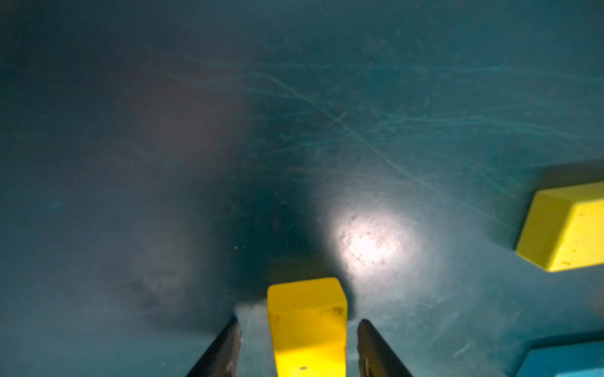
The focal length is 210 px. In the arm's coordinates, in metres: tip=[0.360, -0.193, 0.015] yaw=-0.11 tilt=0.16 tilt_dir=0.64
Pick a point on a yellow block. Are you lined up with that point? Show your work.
Yellow block: at (307, 305)
Spot straight below the gripper: (299, 319)
Gap right in the picture ≈ 0.002 m
Gap up in the picture ≈ 0.019 m
Picture right, in the arm's axes = (cos(yaw), sin(yaw)) = (cos(-0.11), sin(-0.11)) = (0.994, -0.110)
Picture up, in the arm's axes = (-sin(yaw), cos(yaw)) = (0.110, 0.994)
Move = gap right * picture right + gap up * picture up = 0.002 * (0.994, -0.110) + 0.019 * (0.110, 0.994) = (0.004, 0.019) m
Target = tip + move = (0.360, -0.193) + (0.004, 0.019) = (0.364, -0.174) m
Length of the move = sqrt(0.004^2 + 0.019^2) = 0.019 m
Lined up (within 0.02 m)? 0.019 < 0.02, so yes
